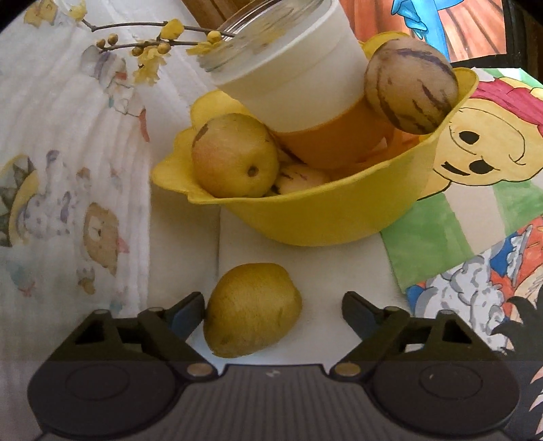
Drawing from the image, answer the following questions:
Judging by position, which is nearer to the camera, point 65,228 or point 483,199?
point 65,228

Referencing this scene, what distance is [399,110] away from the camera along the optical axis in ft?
0.29

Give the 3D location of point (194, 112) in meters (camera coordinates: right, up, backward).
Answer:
(-0.070, 0.106, -0.195)

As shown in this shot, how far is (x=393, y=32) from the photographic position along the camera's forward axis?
14.1 cm

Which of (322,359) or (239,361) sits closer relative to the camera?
(322,359)

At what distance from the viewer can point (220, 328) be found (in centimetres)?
13.6

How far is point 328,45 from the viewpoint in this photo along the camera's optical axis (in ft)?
0.28

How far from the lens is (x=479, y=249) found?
0.12 metres

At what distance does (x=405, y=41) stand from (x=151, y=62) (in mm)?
145

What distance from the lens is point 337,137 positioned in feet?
0.41

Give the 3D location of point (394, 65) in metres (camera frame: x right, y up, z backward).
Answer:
(0.050, 0.071, -0.080)

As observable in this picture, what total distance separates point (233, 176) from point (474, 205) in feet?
0.56

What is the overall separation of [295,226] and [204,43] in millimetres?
108

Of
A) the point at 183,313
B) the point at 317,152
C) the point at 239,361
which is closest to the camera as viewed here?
the point at 183,313

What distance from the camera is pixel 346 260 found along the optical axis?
168mm

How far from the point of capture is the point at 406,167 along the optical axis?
0.298 feet

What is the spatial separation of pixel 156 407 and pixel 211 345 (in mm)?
103

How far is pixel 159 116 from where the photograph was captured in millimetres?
154

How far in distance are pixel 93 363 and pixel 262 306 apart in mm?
97

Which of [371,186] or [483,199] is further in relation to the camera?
[483,199]

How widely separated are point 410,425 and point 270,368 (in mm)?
39

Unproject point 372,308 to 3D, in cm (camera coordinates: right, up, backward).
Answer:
(4.3, -3.3, -10.3)

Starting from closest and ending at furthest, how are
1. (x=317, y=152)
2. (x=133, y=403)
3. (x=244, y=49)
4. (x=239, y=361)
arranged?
(x=133, y=403) < (x=244, y=49) < (x=317, y=152) < (x=239, y=361)
